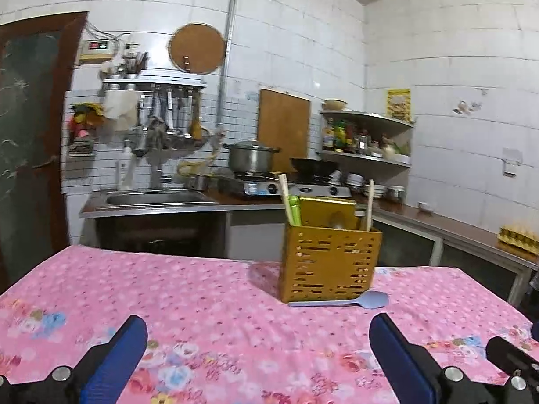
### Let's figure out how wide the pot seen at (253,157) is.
234 millimetres

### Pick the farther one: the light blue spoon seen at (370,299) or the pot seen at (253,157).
the pot

